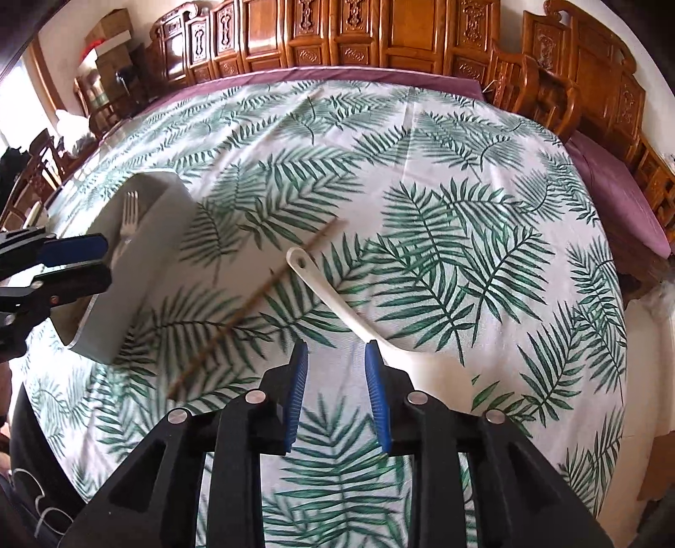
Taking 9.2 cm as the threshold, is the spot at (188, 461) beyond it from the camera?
No.

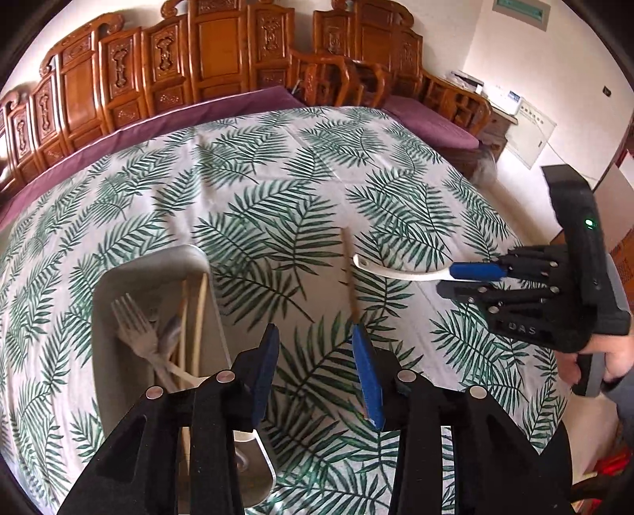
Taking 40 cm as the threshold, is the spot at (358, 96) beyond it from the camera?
Yes.

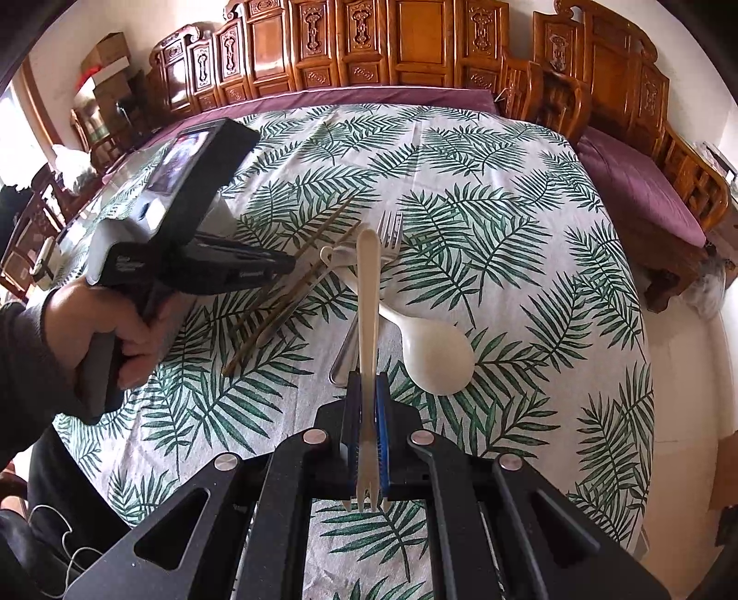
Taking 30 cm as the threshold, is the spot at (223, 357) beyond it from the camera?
No.

